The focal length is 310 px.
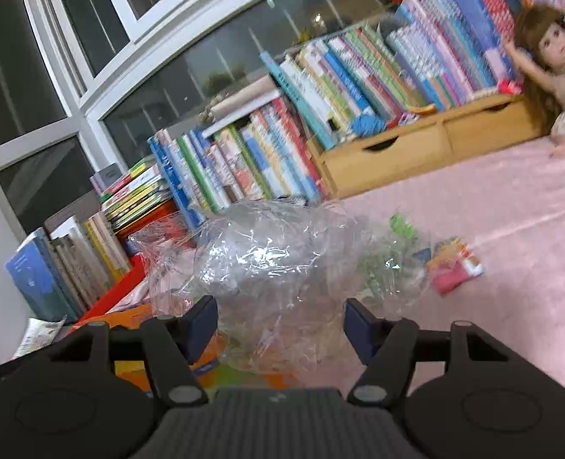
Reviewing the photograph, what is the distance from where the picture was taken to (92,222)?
0.731 meters

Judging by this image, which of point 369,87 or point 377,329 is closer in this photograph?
point 377,329

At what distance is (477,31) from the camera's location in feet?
1.369

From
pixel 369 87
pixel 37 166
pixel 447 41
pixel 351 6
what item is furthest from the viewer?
pixel 37 166

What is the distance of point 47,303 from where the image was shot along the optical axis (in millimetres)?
579

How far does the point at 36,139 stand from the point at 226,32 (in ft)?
2.264

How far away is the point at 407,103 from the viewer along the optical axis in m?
0.554

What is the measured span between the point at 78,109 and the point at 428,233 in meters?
1.158

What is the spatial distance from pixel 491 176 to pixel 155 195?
2.261 feet

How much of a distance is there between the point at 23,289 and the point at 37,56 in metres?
0.881

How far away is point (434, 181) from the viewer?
1.533 feet

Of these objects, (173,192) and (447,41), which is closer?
(447,41)

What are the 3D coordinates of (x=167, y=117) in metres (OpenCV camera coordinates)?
(-0.388, -0.380, 0.977)

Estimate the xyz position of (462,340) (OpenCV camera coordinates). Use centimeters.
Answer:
(4.9, 3.0, 7.3)

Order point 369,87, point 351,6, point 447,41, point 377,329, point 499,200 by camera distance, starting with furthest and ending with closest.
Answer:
1. point 351,6
2. point 369,87
3. point 447,41
4. point 499,200
5. point 377,329

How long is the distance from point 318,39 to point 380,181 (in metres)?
0.311

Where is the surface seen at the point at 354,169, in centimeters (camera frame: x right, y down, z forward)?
(13.7, -11.4, 58.6)

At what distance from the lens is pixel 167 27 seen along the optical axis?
703mm

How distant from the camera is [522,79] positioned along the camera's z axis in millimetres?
385

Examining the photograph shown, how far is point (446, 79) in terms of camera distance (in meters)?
0.469

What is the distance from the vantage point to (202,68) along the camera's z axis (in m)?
0.860

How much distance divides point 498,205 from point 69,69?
4.262 ft

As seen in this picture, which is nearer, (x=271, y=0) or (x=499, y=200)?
(x=499, y=200)
